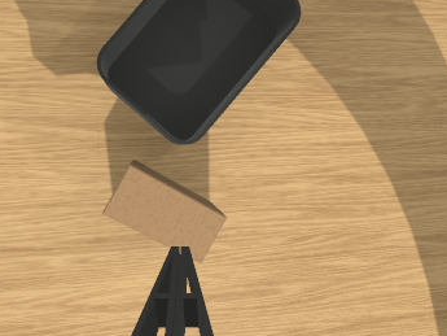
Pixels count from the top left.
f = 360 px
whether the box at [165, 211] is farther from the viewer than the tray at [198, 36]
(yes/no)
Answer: no
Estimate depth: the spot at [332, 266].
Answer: 28.1 centimeters
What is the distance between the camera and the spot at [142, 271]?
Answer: 25.1 centimeters
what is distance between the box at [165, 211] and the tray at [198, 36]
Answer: 12.4 centimeters
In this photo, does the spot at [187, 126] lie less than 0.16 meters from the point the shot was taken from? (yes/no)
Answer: no
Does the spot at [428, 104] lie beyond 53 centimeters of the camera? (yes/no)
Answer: no
